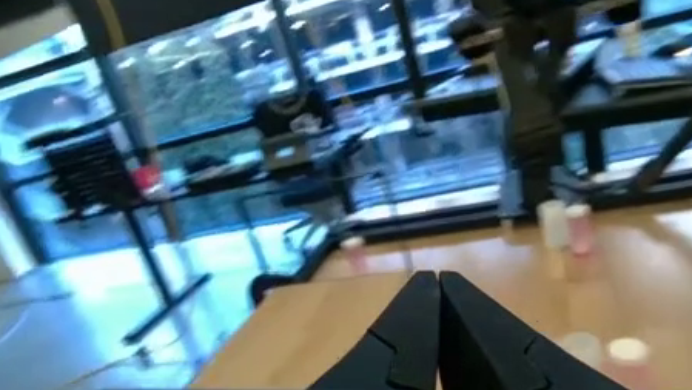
Work out how far the spot at (355, 76) is from the camera's viewpoint. (Unit: m)

2.91 meters.

Please determine how far apart the spot at (355, 76) and the spot at (276, 22) are. (Unit: m)

0.53 meters.

Is the spot at (276, 22) more distant from the camera than 5 meters?

No.

From the camera, how far is the spot at (325, 191) (m)?

2.70 meters.

What distance is the spot at (272, 387) from the camera at (m)?

0.47 meters.

